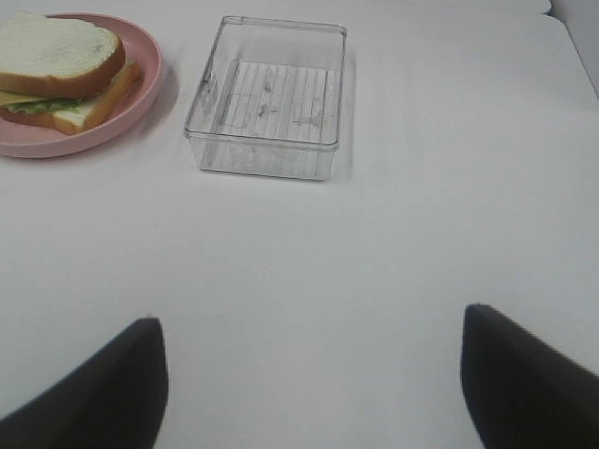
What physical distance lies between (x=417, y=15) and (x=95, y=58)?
384 millimetres

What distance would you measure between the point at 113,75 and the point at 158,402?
445mm

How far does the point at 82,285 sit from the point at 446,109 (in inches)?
14.93

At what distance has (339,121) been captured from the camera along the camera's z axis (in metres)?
0.46

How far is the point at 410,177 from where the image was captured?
478 mm

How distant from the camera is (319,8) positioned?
2.123 feet

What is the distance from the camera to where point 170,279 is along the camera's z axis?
404 millimetres

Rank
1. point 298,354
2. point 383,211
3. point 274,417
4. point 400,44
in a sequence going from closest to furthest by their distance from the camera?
point 274,417 < point 298,354 < point 383,211 < point 400,44

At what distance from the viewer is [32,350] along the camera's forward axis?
367 millimetres

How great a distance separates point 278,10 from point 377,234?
354mm

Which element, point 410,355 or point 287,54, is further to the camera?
point 287,54

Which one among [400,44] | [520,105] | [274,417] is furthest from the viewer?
[400,44]

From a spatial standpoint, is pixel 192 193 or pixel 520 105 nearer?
pixel 192 193

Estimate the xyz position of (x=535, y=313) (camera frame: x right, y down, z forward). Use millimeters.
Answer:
(175, 66, 394)

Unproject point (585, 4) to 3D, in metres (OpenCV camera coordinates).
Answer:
(0.323, -0.248, 0.591)

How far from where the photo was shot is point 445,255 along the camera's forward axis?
42.4 centimetres

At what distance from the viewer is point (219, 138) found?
438mm

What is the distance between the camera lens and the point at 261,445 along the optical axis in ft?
1.09

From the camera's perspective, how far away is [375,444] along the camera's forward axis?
333 mm

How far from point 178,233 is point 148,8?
345 millimetres

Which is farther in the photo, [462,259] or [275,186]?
[275,186]

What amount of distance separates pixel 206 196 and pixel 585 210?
329mm

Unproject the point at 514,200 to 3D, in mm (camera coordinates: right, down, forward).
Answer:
(189, -21, 463)
